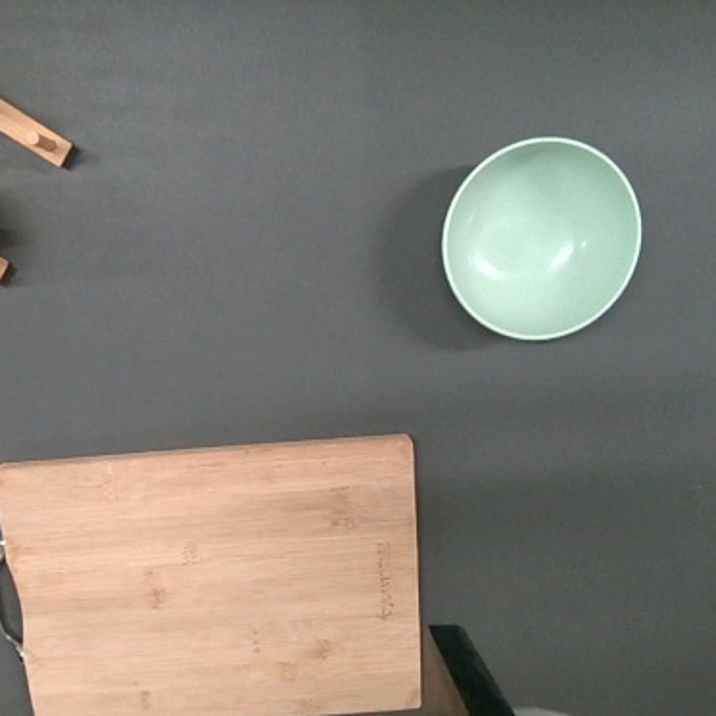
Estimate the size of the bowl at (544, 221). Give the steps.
Physical size ~ 13.6 cm
Edge pixels: (541, 139), (541, 338)
Size in pixels = 338 - 139 = 199 px
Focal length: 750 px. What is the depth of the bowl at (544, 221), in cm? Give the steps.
Depth = focal length * physical size / size in pixels = 750 * 13.6 / 199 = 51.3 cm
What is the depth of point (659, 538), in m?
0.604
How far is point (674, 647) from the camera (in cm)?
62.5
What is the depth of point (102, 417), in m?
0.587
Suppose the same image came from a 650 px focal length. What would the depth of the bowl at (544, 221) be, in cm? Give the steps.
Depth = focal length * physical size / size in pixels = 650 * 13.6 / 199 = 44.4 cm
